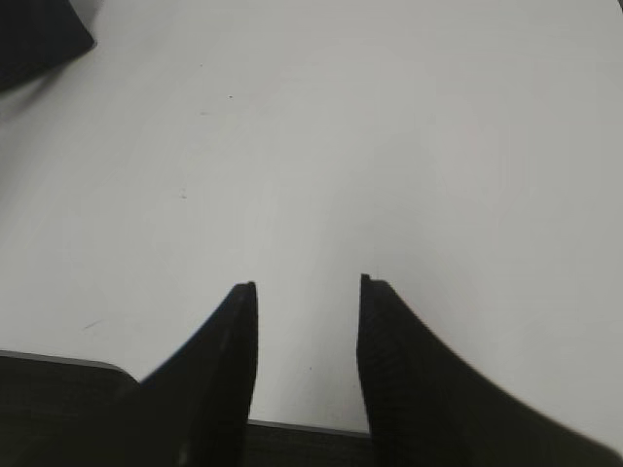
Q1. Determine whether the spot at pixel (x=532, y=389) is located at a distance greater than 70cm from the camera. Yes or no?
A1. no

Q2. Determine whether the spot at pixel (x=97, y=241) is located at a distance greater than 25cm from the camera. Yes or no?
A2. yes

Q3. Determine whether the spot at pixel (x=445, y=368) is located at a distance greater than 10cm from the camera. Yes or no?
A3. no

